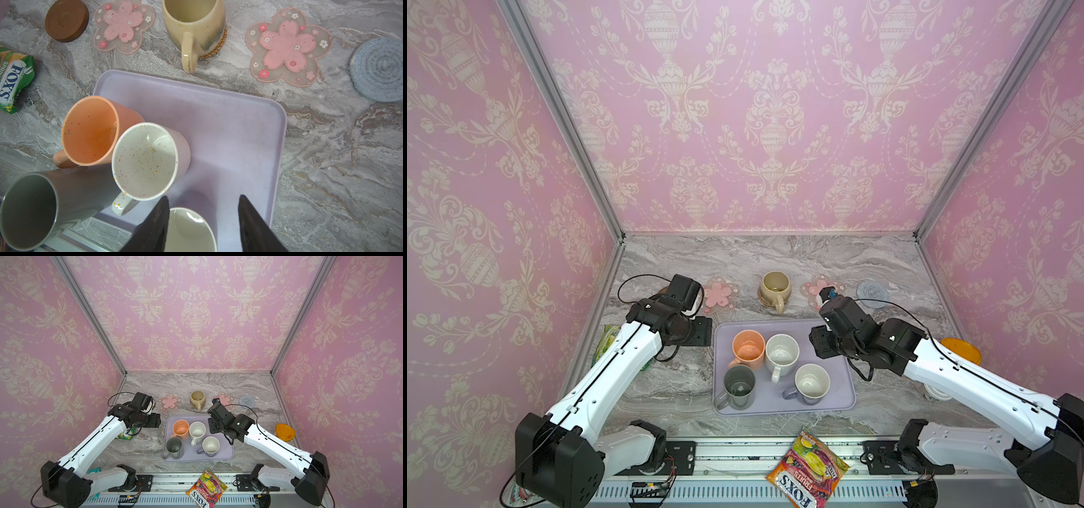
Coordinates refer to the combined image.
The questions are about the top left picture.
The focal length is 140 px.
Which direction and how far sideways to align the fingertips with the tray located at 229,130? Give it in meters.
0.049 meters right.

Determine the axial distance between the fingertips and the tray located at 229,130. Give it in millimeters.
167 millimeters.

